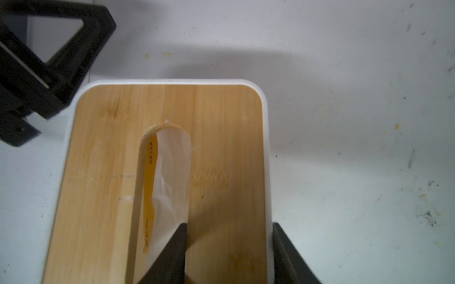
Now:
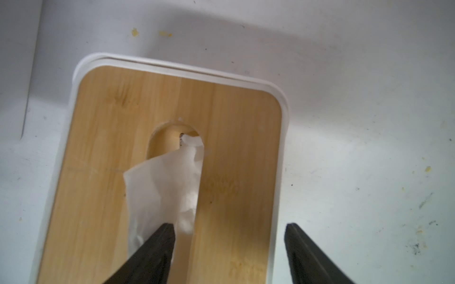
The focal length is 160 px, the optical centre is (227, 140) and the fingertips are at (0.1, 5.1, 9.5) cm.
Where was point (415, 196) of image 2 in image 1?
[399, 155]
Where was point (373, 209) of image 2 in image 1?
[363, 174]
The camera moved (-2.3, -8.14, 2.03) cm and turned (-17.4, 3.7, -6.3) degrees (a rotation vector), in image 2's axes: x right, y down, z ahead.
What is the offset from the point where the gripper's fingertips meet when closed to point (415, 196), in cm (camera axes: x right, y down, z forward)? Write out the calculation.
In image 1: (399, 155)
Lens distortion: small
Without the rotation = (399, 155) rotated by (17.4, -3.7, 6.3) degrees = (378, 124)
Parallax in y = 124 - 196 = -72 px
Pixels from centre = 124 - 140 = -16 px
Depth = (focal length * move down - pixels from centre * move ahead) / parallax = (160 * (-8.14) - (-16) * 2.03) / (-72) = (-1302.4 - (-32.48)) / (-72) = -1269.92 / (-72) = 17.6 cm
Right of the camera ~ 20.8 cm
Down from the camera ~ 5.8 cm
Offset = (right, down, depth) - fingertips = (20.8, 5.8, 17.6) - (0.1, 5.1, 9.5) = (20.7, 0.7, 8.1) cm
If I closed now, would that point be between the fingertips? no
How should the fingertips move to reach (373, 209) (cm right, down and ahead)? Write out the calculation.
In image 1: (363, 174)
Lens distortion: small
Without the rotation = (363, 174) rotated by (17.4, -3.7, 6.3) degrees = (341, 138)
Parallax in y = 138 - 209 = -71 px
Pixels from centre = 138 - 140 = -2 px
Depth = (focal length * move down - pixels from centre * move ahead) / parallax = (160 * (-8.14) - (-2) * 2.03) / (-71) = (-1302.4 - (-4.06)) / (-71) = -1298.34 / (-71) = 18.3 cm
Right of the camera ~ 16.8 cm
Down from the camera ~ 7.4 cm
Offset = (right, down, depth) - fingertips = (16.8, 7.4, 18.3) - (0.1, 5.1, 9.5) = (16.7, 2.3, 8.8) cm
If I closed now, would that point be between the fingertips? no
